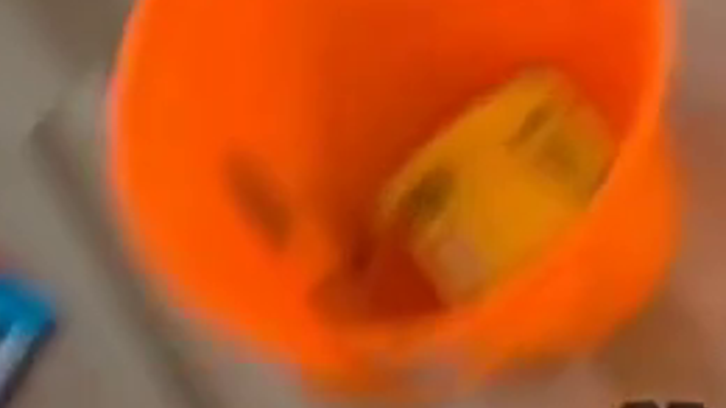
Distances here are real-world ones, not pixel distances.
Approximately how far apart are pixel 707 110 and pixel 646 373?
0.092 meters

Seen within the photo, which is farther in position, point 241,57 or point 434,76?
point 434,76

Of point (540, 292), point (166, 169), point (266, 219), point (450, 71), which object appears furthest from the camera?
point (450, 71)

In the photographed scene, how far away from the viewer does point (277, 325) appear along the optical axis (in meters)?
0.230

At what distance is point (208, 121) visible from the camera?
0.912ft

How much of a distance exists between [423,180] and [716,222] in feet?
0.337

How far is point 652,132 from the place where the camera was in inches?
7.44

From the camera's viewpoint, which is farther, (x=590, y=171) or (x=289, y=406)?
(x=289, y=406)

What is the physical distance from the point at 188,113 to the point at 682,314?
0.159m

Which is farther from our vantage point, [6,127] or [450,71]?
[6,127]

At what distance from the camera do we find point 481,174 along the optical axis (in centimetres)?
31.3

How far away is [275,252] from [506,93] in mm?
104

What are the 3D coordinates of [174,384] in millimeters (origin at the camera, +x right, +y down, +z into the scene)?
(-69, 69, 367)

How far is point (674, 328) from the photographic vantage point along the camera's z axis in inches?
10.92

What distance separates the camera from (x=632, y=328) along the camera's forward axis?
0.284 meters

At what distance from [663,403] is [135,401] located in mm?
206

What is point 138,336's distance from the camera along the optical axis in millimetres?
383

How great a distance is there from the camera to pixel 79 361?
39.3 centimetres

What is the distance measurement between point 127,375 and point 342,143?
0.135 m

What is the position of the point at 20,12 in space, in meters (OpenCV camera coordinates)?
(-0.152, -0.087, 0.477)

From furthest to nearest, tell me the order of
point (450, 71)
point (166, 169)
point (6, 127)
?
point (6, 127)
point (450, 71)
point (166, 169)

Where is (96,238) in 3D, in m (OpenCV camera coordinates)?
(-0.106, 0.016, 0.410)

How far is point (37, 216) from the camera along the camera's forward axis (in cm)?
43.0
